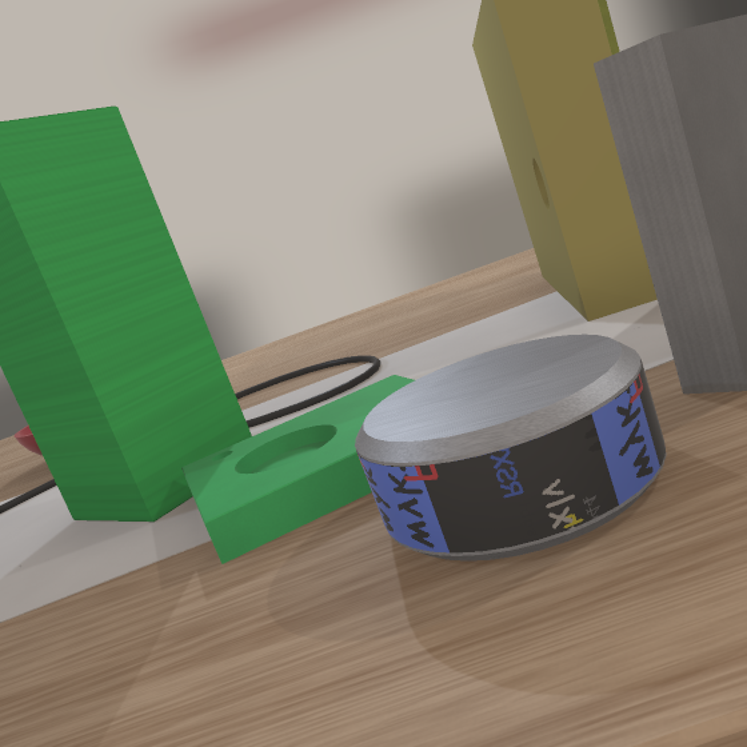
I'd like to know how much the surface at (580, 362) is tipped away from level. Around 0°
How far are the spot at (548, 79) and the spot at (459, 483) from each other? Around 25.6 cm
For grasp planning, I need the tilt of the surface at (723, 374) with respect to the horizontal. Around 90°
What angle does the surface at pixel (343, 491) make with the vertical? Around 0°
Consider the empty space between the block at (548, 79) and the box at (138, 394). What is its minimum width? Around 18.3 cm
